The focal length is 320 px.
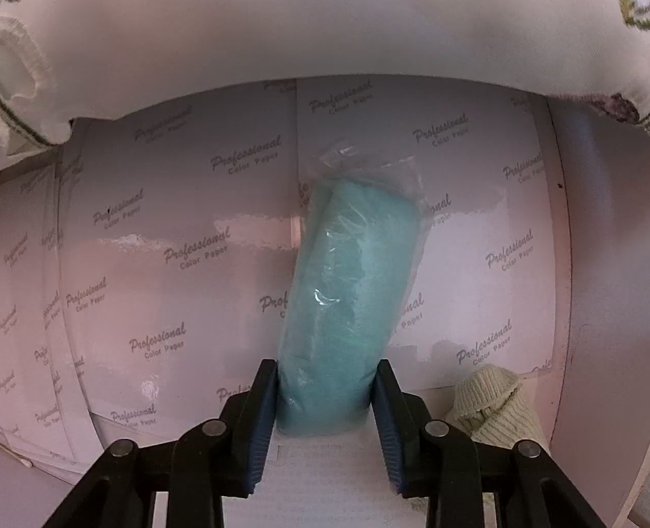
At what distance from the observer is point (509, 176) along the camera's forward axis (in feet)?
0.434

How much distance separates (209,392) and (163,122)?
0.135 m

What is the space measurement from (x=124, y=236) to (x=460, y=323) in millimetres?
163

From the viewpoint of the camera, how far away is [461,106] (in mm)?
133

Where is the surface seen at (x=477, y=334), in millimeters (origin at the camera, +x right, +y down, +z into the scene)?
(69, 31, 129)

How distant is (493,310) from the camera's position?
0.129m

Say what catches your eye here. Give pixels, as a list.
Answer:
- teal roll (341, 296)
- embroidered cloth (275, 4)
- cream knit (495, 409)

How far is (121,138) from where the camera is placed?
13.5 cm

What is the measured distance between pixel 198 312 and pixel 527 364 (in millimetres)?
160

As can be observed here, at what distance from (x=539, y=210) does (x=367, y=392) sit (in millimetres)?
122

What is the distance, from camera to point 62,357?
0.130 meters

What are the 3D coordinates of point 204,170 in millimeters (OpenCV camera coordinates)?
(-55, -44, 133)

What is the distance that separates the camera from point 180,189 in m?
0.133

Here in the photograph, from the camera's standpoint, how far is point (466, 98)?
0.438 feet

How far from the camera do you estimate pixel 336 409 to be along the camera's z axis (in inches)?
4.42
